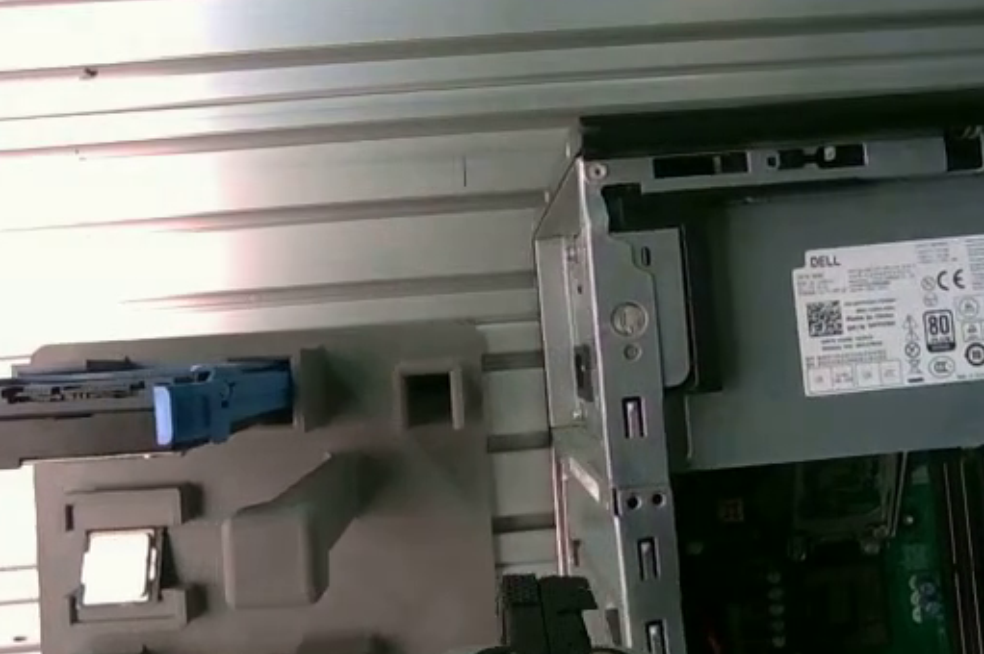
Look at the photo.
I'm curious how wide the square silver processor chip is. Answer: ~36 millimeters
